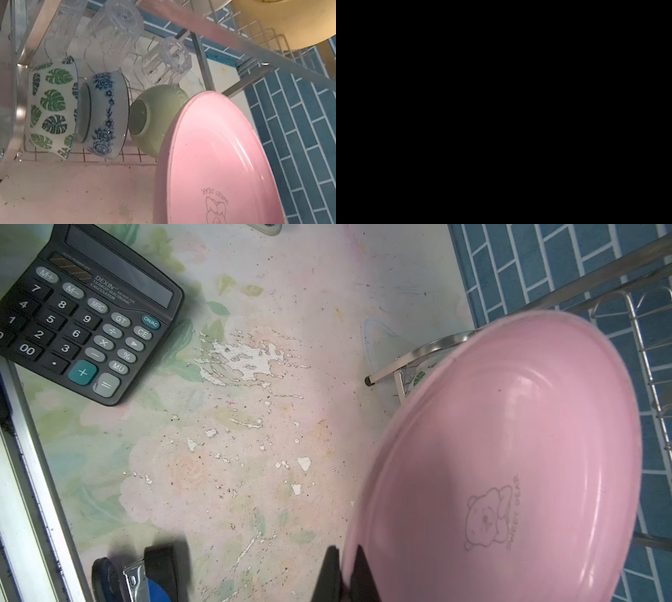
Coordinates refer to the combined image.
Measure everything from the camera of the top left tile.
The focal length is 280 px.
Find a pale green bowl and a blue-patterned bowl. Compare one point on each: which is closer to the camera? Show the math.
Pale green bowl: at (152, 116), depth ≈ 42.1 cm
Blue-patterned bowl: at (107, 116), depth ≈ 35.1 cm
Comparison: 35.1 < 42.1
Answer: blue-patterned bowl
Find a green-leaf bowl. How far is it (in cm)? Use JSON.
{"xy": [52, 107], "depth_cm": 30.7}
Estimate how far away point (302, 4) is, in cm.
26.4
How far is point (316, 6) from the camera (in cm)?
25.6
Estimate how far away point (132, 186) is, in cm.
50.4
